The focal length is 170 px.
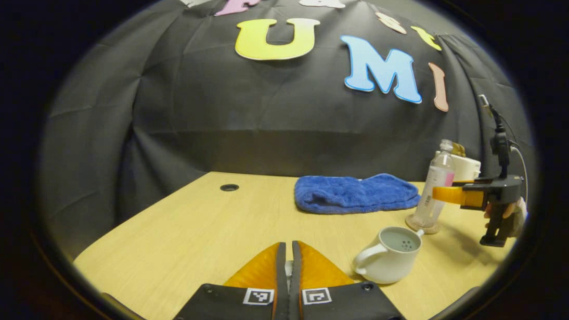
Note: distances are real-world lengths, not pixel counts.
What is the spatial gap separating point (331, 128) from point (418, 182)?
517mm

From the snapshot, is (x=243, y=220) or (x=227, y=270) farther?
(x=243, y=220)

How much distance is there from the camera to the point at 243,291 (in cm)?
5.6

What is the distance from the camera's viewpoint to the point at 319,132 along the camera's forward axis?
585 millimetres

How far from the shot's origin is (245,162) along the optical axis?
24.30 inches

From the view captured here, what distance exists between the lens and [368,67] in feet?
1.74

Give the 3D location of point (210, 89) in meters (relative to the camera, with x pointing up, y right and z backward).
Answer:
(0.304, -0.278, -0.532)

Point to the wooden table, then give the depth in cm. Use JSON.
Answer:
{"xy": [204, 229], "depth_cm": 26.8}

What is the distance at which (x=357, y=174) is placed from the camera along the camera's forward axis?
61.2 cm

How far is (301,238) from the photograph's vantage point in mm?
266

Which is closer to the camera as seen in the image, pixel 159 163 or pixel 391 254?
pixel 391 254

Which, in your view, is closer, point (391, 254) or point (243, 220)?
point (391, 254)

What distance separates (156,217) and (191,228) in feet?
0.35

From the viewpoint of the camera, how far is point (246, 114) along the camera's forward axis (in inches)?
22.46

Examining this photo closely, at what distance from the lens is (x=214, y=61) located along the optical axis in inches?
19.62

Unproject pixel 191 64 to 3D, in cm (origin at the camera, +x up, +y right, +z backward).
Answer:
(44.6, -37.6, -49.0)

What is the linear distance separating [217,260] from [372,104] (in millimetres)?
715

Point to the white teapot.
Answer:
[389, 246]

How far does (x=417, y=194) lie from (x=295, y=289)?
0.51 m
